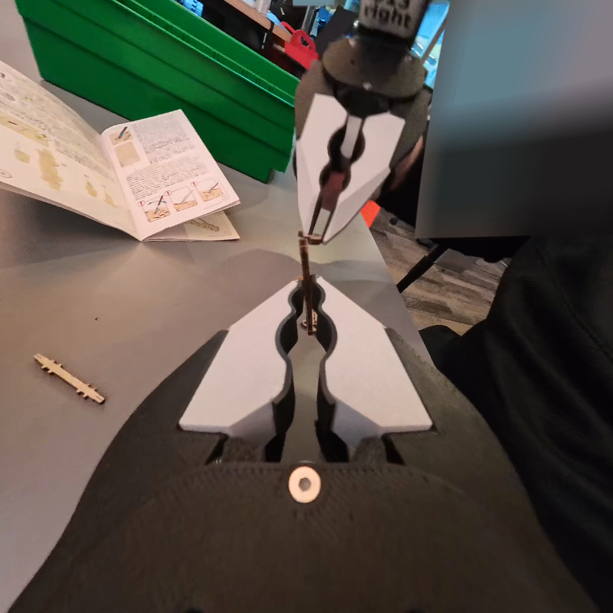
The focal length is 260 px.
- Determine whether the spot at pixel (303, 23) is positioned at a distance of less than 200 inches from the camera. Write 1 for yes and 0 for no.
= 1
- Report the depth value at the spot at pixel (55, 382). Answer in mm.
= 131
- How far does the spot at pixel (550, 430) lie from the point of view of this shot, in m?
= 0.191
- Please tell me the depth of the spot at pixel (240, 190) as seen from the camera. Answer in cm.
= 32.9
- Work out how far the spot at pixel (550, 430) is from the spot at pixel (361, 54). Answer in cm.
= 30.4
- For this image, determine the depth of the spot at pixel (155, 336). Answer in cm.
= 16.8
